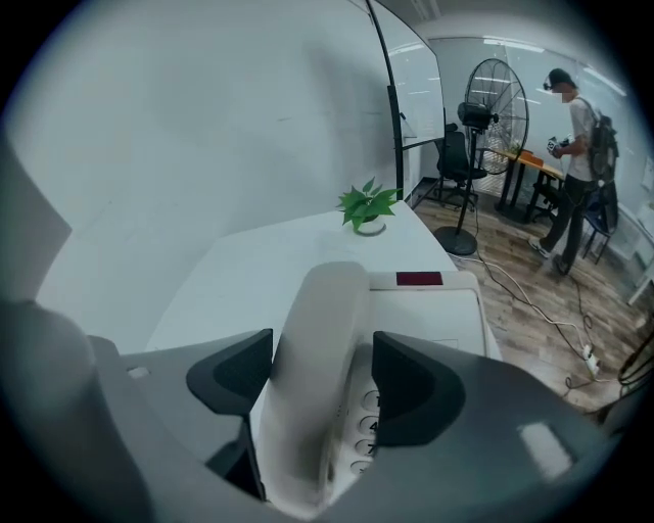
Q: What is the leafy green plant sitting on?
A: The plant is in a small pot on the white table.
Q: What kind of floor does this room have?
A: The room has a wood-look plank floor in brownish tones.
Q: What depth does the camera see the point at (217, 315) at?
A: 22.5 cm
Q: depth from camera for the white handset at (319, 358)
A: 7.5 cm
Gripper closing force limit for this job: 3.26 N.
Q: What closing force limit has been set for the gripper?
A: The gripper's closing force limit is set to 3.26 N.
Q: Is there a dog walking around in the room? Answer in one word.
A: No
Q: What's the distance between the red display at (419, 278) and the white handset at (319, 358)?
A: 10.1 cm
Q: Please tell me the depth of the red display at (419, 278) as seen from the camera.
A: 11.8 cm
